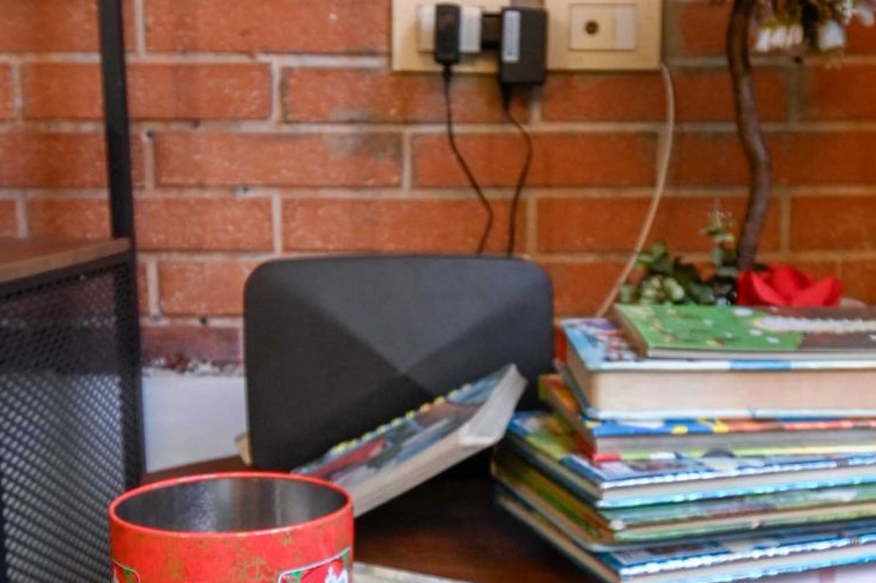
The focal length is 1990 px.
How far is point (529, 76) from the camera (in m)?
1.954
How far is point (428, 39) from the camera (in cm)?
195.8
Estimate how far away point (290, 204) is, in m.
2.010
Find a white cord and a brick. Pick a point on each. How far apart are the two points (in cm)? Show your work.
White cord: pixel (657, 197), depth: about 201.3 cm
Brick: pixel (151, 89), depth: about 198.0 cm
Offset in the image plane: about 51.7 cm
Depth offset = 201.3 - 198.0 = 3.3 cm
Distance = sqrt(offset in the image plane^2 + depth offset^2) = sqrt(51.7^2 + 3.3^2) = 51.8 cm
